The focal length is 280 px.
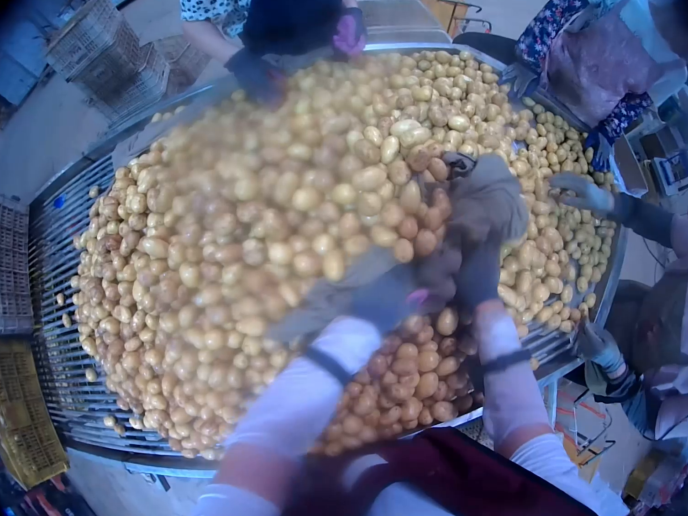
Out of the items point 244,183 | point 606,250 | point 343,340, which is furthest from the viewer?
point 606,250

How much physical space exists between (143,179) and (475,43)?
1.010m

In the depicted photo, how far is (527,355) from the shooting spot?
0.347 metres

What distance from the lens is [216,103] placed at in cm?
57.0

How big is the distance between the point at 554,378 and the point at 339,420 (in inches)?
19.80

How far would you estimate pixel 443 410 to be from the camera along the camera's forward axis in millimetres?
457

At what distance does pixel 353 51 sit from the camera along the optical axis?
0.541 meters

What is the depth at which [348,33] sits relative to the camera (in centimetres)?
51.0

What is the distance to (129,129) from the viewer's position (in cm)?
58.3

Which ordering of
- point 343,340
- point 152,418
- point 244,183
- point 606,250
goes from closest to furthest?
point 343,340 < point 244,183 < point 152,418 < point 606,250

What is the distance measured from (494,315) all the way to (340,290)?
25.9 centimetres

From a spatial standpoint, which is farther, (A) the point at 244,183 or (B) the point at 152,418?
(B) the point at 152,418

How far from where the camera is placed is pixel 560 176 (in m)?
0.576

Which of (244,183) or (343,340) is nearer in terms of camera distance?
(343,340)

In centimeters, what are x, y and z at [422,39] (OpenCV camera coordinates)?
(32.3, -93.1, 88.8)

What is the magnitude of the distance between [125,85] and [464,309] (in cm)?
190.9

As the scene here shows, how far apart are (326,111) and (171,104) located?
46.3cm

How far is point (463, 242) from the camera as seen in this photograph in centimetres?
47.0

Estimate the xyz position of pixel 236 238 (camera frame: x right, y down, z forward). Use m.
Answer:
(-0.183, -0.034, 0.452)

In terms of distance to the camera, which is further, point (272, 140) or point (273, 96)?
point (273, 96)

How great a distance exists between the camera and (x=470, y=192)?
17.30 inches

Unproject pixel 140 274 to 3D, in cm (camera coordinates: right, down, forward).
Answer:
(-40.0, 3.2, 44.4)

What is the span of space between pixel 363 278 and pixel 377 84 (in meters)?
0.459
